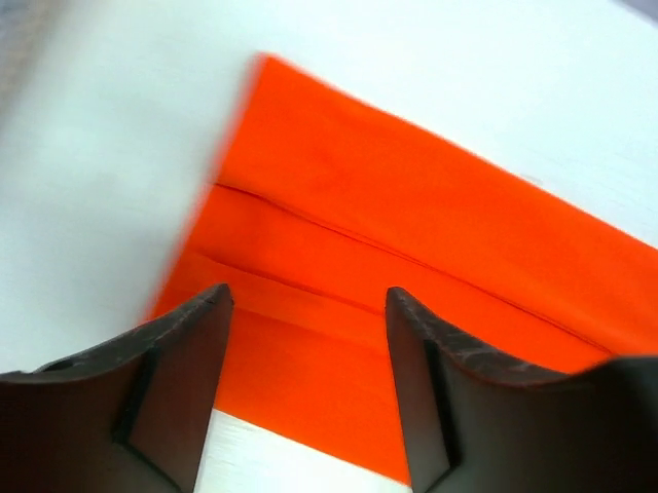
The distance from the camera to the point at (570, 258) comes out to 305 millimetres.
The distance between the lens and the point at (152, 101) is 266 millimetres.
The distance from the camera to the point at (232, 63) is 276 millimetres.
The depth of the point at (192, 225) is 266 millimetres.
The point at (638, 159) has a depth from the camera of 329 millimetres.
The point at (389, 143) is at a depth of 289 millimetres.
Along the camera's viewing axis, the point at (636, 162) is 328 millimetres out.
